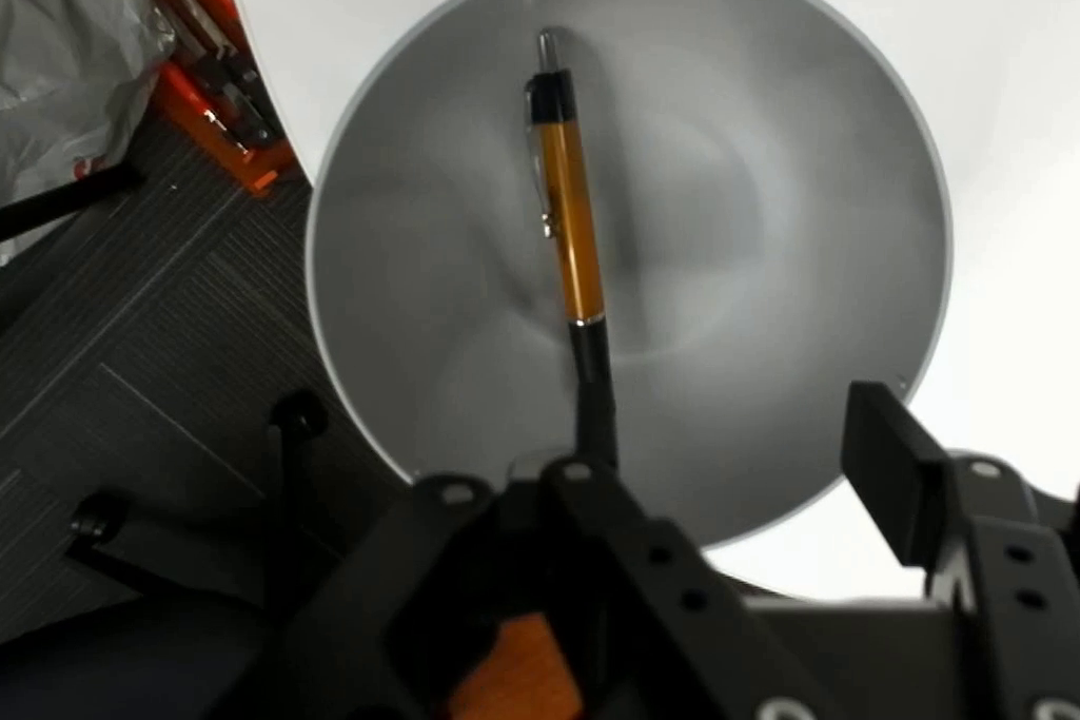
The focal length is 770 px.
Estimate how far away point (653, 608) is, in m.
0.086
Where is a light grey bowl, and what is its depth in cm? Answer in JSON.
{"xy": [771, 199], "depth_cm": 25.1}
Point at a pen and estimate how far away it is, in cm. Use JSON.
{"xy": [551, 96], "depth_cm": 22.3}
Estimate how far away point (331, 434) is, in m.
1.138
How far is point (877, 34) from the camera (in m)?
0.244
